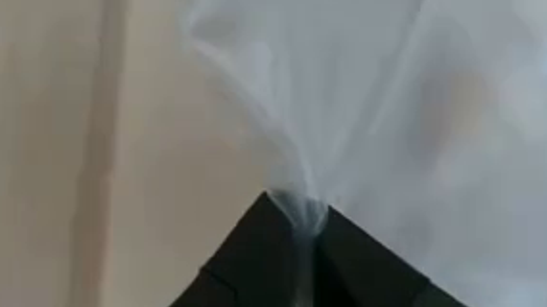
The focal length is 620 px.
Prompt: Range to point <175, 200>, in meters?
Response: Maybe 0.178 m.

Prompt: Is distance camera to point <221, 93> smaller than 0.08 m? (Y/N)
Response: N

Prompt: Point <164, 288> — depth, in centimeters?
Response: Depth: 18.0 cm.

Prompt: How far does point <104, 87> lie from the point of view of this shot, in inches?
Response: Estimated at 6.7 in.

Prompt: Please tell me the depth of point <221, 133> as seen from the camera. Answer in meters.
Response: It's roughly 0.180 m from the lens.

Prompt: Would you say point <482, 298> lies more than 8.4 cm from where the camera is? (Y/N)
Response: Y

